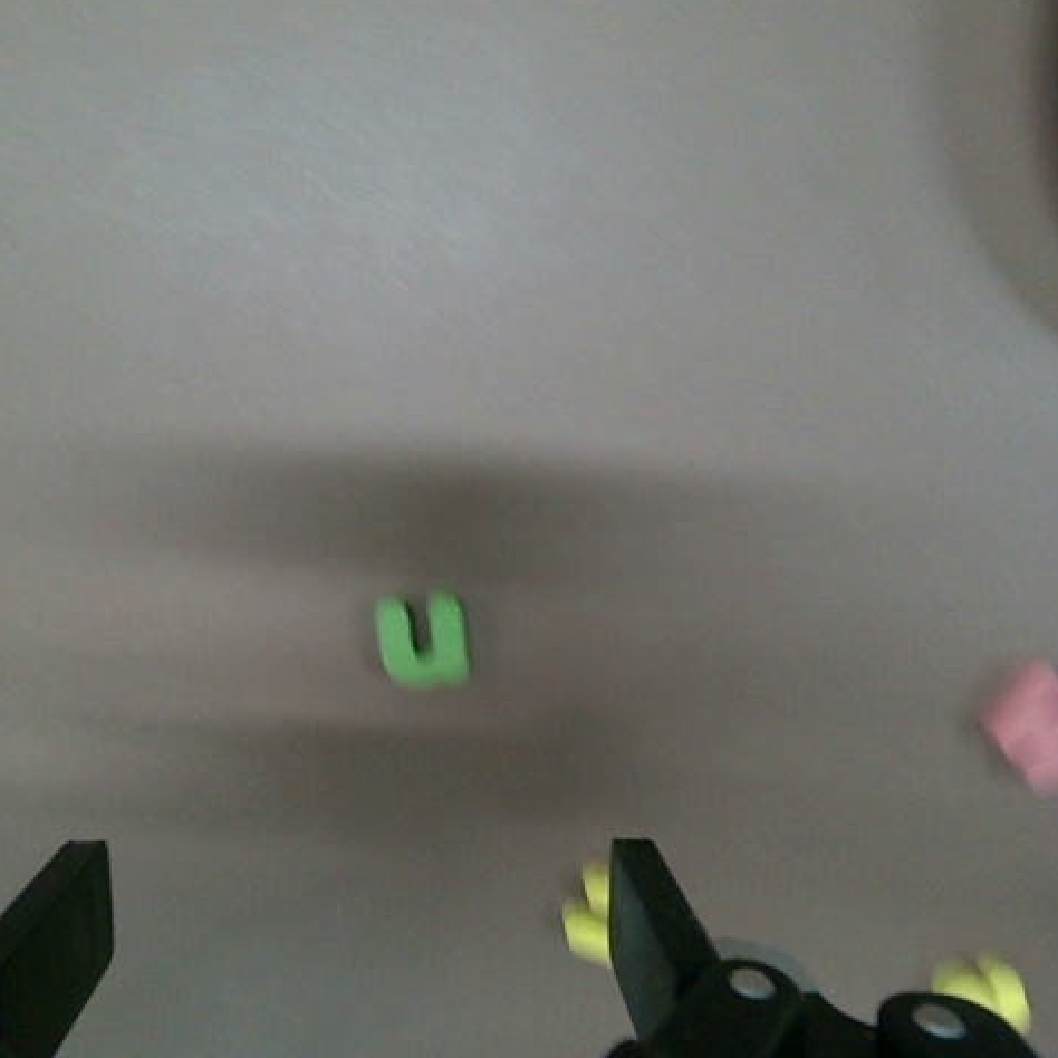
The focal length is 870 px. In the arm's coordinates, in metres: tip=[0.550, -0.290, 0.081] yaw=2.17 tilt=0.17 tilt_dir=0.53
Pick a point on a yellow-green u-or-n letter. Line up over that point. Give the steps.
Yellow-green u-or-n letter: at (420, 661)
Where the gripper would land: (382, 673)
Error right in the picture ≈ 0.011 m
Error up in the picture ≈ 0.004 m
Picture right, in the arm's axes = (cos(yaw), sin(yaw)) = (cos(2.17), sin(2.17)) = (-0.564, 0.826)
Picture up, in the arm's axes = (-sin(yaw), cos(yaw)) = (-0.826, -0.564)
Move = error right × picture right + error up × picture up = 0.011 × (-0.564, 0.826) + 0.004 × (-0.826, -0.564) = (-0.010, 0.007) m
Goal = tip + move = (0.550, -0.290) + (-0.010, 0.007) = (0.540, -0.283) m
Length of the move = √((-0.010)² + 0.007²) = 0.012 m
Lined up before the move (within 0.02 m)? 0.012 < 0.02, so yes
